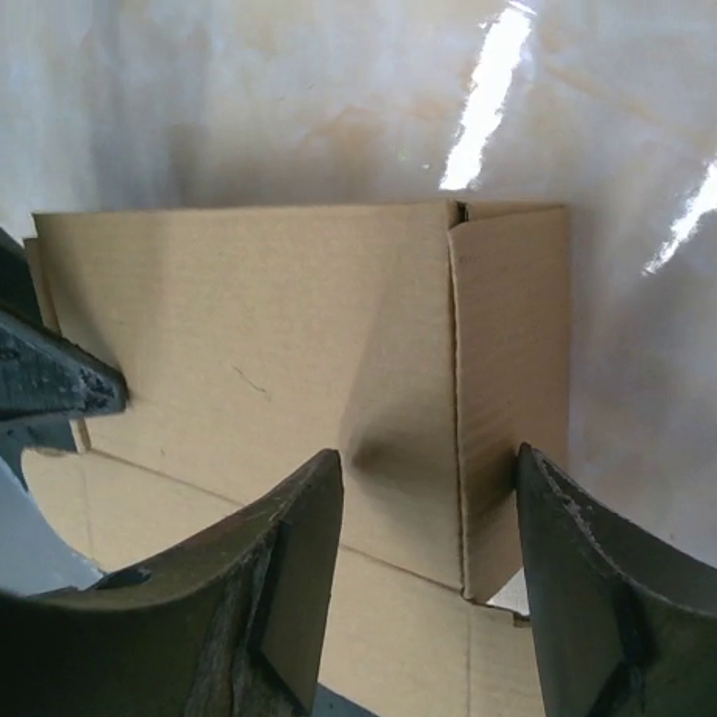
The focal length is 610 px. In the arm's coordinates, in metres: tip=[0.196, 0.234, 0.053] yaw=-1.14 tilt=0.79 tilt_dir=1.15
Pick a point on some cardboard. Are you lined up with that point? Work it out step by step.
Cardboard: at (394, 335)
Going straight down, the gripper lands at: (429, 461)
Offset right in the image ≈ -0.003 m
Offset up in the image ≈ 0.032 m
Image right, in the arm's axes = (cos(yaw), sin(yaw)) = (cos(-1.14), sin(-1.14)) = (0.418, -0.909)
Image up, in the arm's axes = (-sin(yaw), cos(yaw)) = (0.909, 0.418)
Move = offset right × image right + offset up × image up = -0.003 × (0.418, -0.909) + 0.032 × (0.909, 0.418) = (0.028, 0.016) m
Goal = tip + move = (0.196, 0.234) + (0.028, 0.016) = (0.224, 0.250) m
Length of the move = √(0.028² + 0.016²) = 0.032 m
Lined up (within 0.02 m)? 0.032 ≥ 0.02, so no
